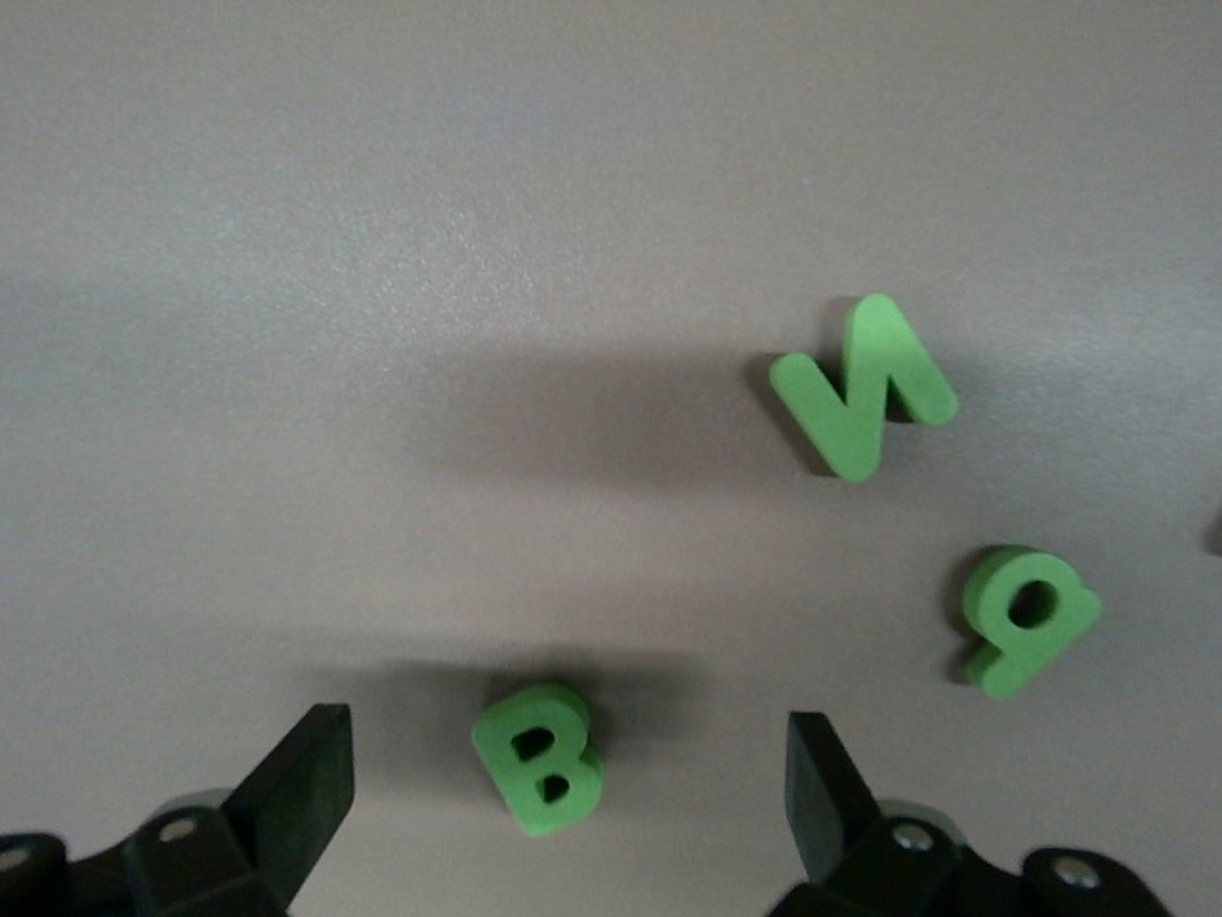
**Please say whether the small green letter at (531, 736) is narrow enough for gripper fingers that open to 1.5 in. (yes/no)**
Yes.

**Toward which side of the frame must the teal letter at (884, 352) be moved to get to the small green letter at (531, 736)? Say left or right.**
Left.

